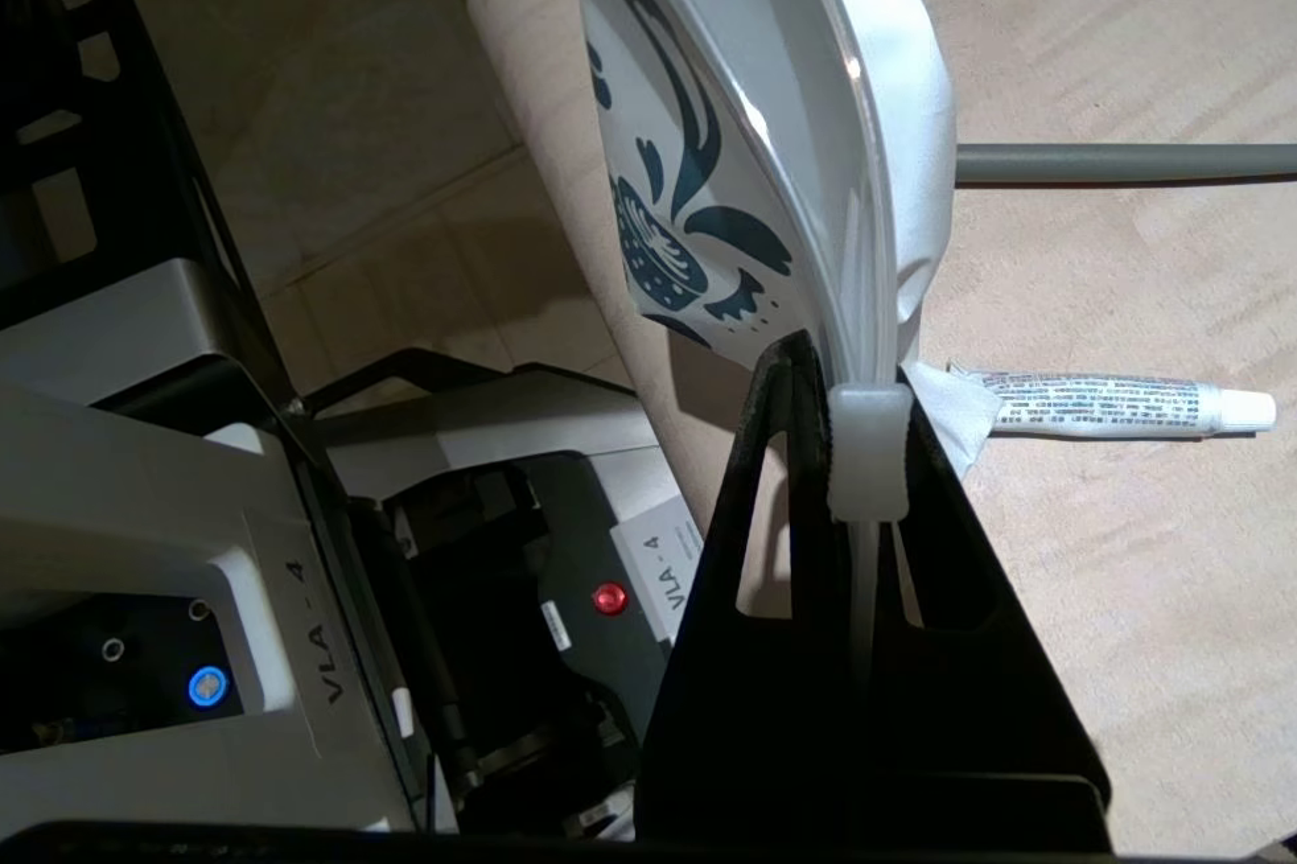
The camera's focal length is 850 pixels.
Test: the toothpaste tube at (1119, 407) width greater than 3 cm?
no

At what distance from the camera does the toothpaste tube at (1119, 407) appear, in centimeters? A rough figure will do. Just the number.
20

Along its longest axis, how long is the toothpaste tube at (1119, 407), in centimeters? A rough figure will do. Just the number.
6

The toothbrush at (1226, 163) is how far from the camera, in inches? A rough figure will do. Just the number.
8

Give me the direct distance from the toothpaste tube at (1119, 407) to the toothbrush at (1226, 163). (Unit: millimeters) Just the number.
72

